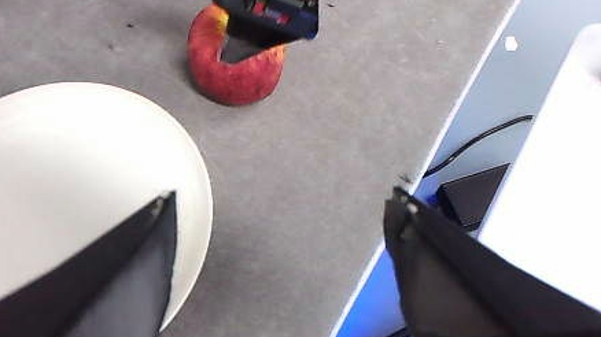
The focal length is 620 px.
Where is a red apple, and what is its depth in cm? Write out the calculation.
Position in the image: (243, 82)
Endpoints: (188, 36), (274, 88)
Span in pixels = √((274 - 188)² + (88 - 36)²) = 100 px
Actual span ≈ 7.2 cm
Depth = focal length × actual span / span in pixels = 620 × 7.2 / 100 = 44.6 cm
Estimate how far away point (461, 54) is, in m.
0.503
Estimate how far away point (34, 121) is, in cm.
44.6
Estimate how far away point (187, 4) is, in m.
0.519
